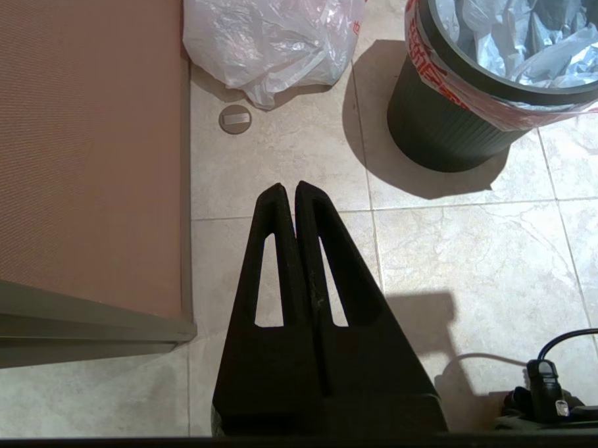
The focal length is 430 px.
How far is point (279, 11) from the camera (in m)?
0.695
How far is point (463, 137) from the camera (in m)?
0.584
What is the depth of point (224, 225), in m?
0.706
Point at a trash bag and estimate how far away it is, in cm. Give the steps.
Pixel: (271, 27)
Endpoints: (183, 41), (356, 41)
Span in pixels = 356 - 183 = 173 px
Real span ≈ 29.1 cm
Distance = focal length · real span / span in pixels = 430 · 29.1 / 173 = 72.3 cm
